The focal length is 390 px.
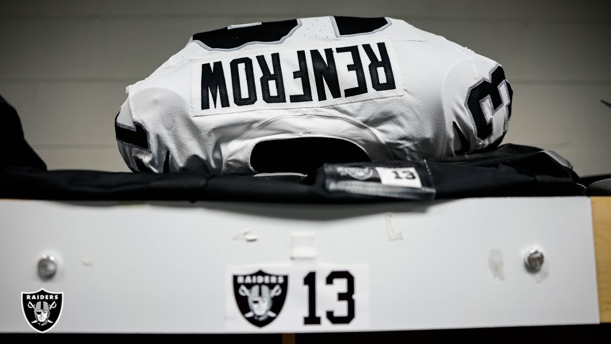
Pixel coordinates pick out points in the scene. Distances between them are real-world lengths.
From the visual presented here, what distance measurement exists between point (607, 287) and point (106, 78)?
48.5 inches

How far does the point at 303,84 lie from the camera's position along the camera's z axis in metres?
0.52

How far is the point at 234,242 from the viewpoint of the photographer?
16.3 inches

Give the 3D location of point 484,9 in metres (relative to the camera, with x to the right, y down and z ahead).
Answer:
(0.55, -0.49, 1.19)

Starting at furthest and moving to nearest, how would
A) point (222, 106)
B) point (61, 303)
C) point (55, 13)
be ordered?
point (55, 13), point (222, 106), point (61, 303)

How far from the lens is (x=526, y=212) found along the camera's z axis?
43cm

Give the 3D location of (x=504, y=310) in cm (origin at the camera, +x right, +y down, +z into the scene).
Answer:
(21, 15, 42)

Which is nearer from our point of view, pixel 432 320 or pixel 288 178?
pixel 432 320

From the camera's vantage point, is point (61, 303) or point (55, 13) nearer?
point (61, 303)

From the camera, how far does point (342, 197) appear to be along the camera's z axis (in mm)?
403

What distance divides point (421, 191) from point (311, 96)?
20 centimetres

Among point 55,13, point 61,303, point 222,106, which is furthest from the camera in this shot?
point 55,13

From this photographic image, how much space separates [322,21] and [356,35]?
69 mm

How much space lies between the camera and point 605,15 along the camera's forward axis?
1201mm

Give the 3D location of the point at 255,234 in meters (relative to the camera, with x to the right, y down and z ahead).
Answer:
(-0.05, 0.07, 0.41)

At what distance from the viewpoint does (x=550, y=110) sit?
1181 millimetres

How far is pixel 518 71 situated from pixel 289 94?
0.96 metres

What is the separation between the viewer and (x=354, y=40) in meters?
0.54

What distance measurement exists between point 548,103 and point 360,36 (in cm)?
91

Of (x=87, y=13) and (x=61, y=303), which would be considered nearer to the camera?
(x=61, y=303)

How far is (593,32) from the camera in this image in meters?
1.20

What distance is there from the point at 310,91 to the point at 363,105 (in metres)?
0.07

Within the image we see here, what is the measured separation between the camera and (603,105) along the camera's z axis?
1.18m
